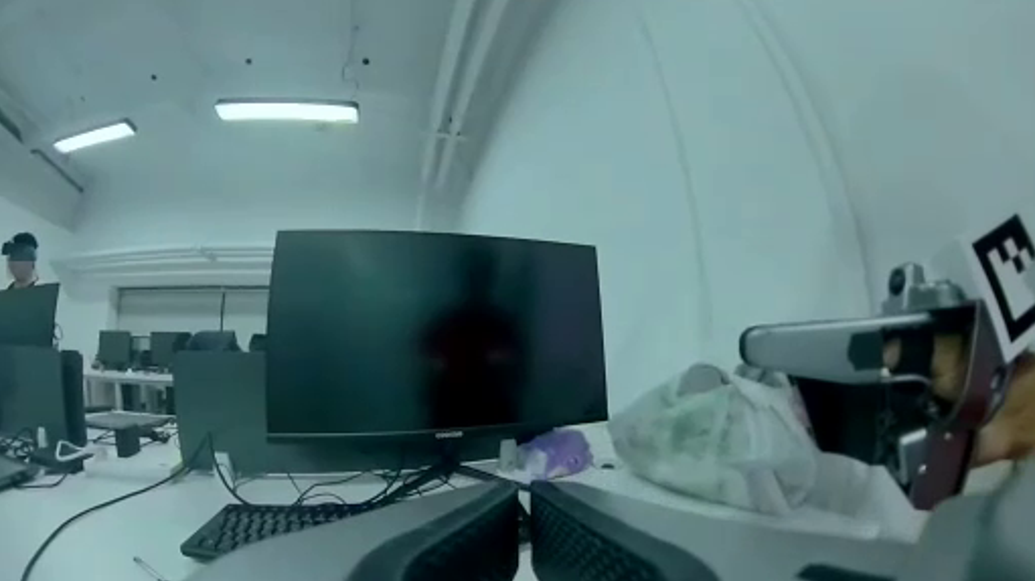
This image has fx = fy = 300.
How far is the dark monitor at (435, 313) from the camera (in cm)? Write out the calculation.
Real size ≈ 35.1 cm
Edge pixels: (435, 233), (435, 434)
Size in the image = 434 - 233 = 201 px
Depth = focal length × real size / size in the image = 300 × 35.1 / 201 = 52.4 cm
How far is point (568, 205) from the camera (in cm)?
112.7
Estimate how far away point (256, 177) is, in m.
2.460
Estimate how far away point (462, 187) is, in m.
3.120
